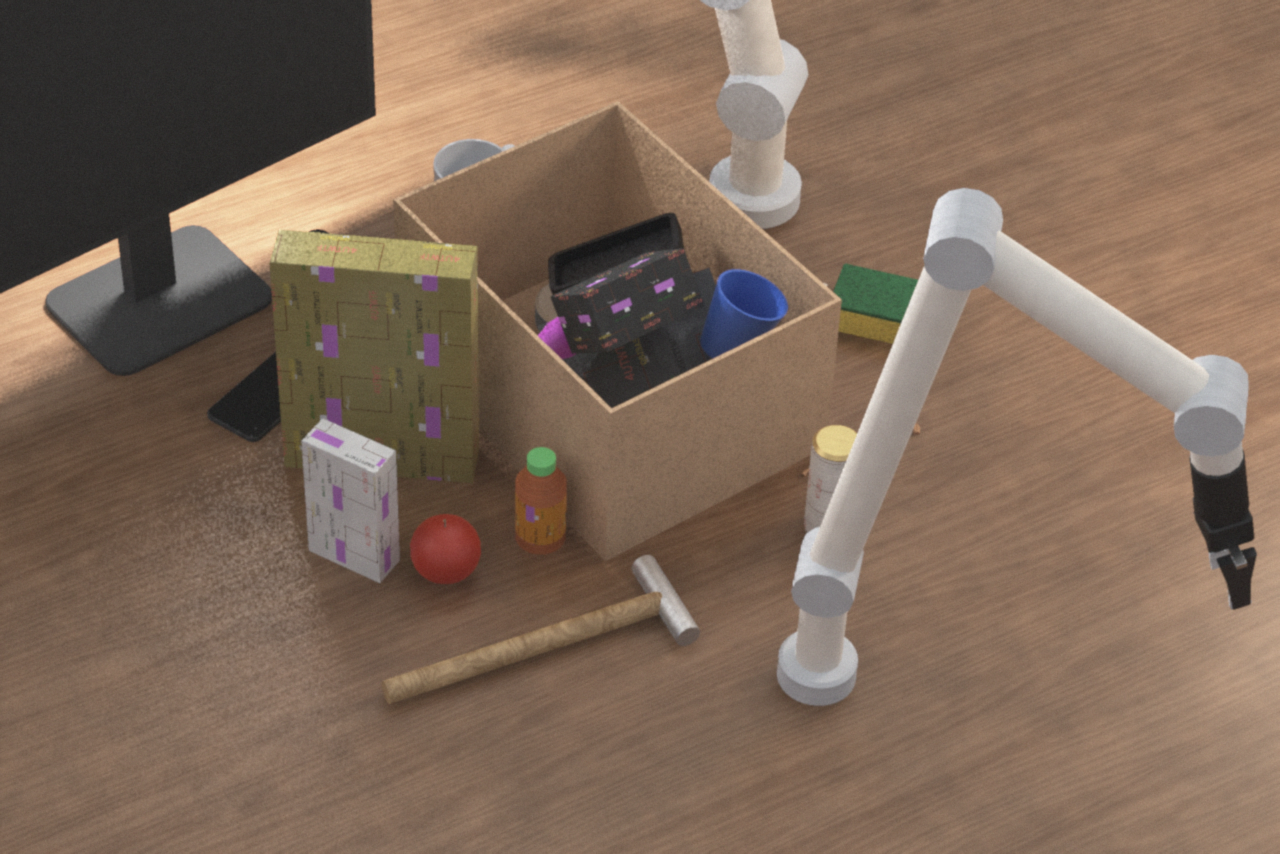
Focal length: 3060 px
- Depth estimate for the hammer at (557, 635), please. Answer in a sentence.
- Seen from the camera, the hammer at (557, 635) lies at a depth of 3.14 m.
- Where along the depth axis is the sponge at (872, 302), counting from the camera? Answer in a sentence.
- From the lens, the sponge at (872, 302) is about 3.49 m away.
- Give the 3D distance separating the box at (379, 346) and the sponge at (872, 302). Answer in a sentence.
- The sponge at (872, 302) lies at a distance from the box at (379, 346) of about 0.62 m.
- What's the distance to the box at (379, 346) from the camera position? Answer in a sentence.
- The depth of the box at (379, 346) is 3.19 m.
- Estimate the distance that separates pixel (255, 362) and the hammer at (557, 635). Answer in a sentence.
- The actual distance between pixel (255, 362) and the hammer at (557, 635) is close to 0.54 m.
- Pixel (866, 589) — depth? Answer in a sentence.
- The camera sees pixel (866, 589) at a depth of 3.23 m.
- How far from the camera would you say pixel (691, 499) is? Answer in a sentence.
- Looking through the camera, pixel (691, 499) is about 3.27 m away.
